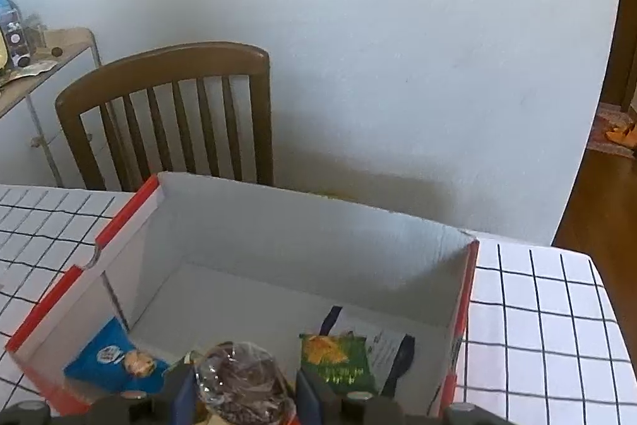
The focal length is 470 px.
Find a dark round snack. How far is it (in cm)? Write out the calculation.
Location: (241, 384)
Edge pixels: (224, 420), (269, 353)
Size in pixels = √((269 - 224)² + (420 - 353)²) = 81 px
Actual size ≈ 2.4 cm
Distance = focal length × actual size / size in pixels = 470 × 2.4 / 81 = 13.9 cm
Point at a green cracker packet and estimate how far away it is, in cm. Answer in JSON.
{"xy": [339, 359], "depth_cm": 32.2}
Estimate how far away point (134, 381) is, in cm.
34.3
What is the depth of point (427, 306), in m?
0.379
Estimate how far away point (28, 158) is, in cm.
92.3
